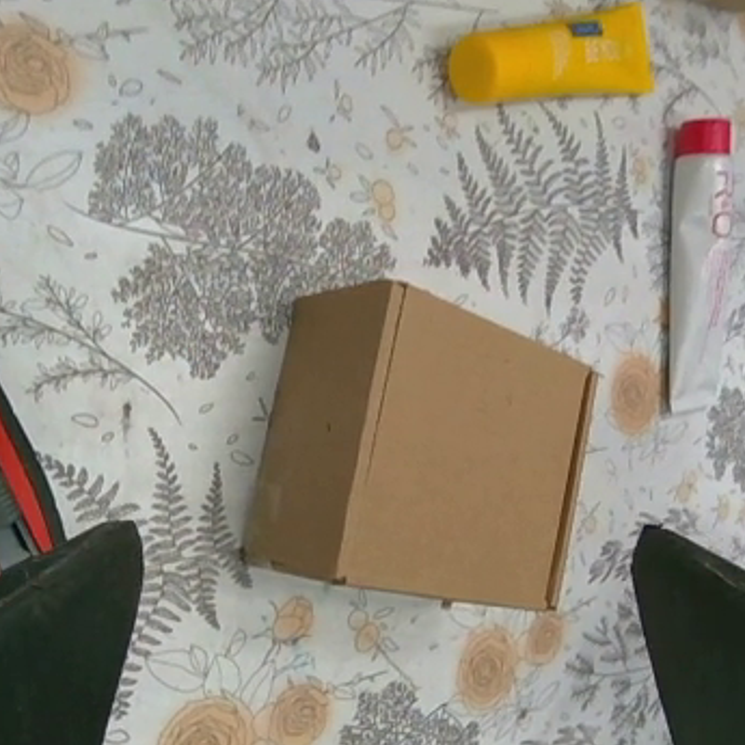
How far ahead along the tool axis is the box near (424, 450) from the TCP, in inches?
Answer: Roughly 4.0 inches.
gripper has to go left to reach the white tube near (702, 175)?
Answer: No.
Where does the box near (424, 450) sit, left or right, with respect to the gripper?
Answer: Right.
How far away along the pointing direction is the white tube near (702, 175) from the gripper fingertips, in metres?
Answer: Roughly 0.323 metres.
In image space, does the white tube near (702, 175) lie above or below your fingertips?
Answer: Above.
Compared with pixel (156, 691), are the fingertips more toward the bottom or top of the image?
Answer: Top.
